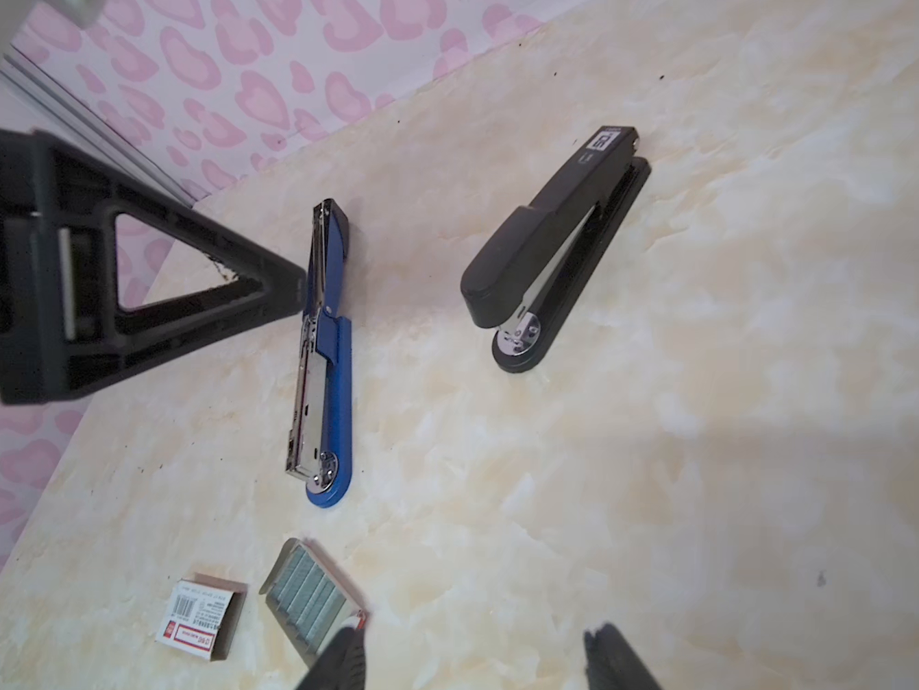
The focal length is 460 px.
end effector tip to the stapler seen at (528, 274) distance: 18.9 cm
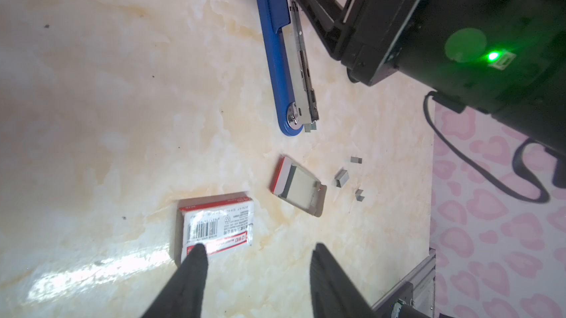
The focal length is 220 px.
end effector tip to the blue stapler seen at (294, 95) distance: 16.8 cm
